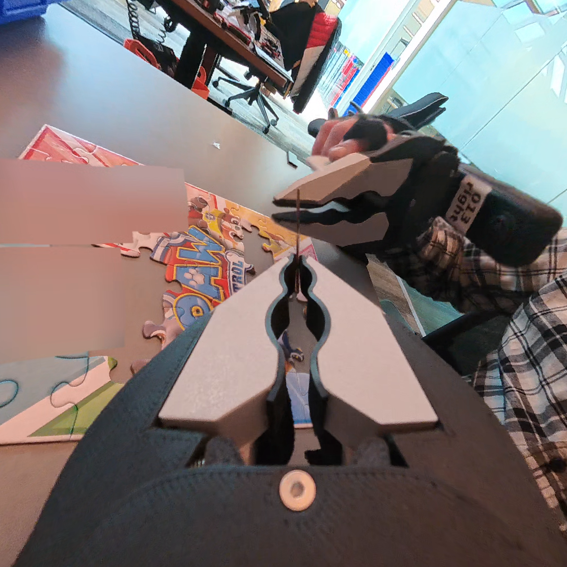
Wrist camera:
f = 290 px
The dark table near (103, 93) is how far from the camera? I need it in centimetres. 31.5
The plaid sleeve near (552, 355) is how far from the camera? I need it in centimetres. 27.3
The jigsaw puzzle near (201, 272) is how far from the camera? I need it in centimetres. 23.1
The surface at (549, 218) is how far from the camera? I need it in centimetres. 16.9
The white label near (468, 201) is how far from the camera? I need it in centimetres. 22.0
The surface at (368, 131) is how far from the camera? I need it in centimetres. 20.2
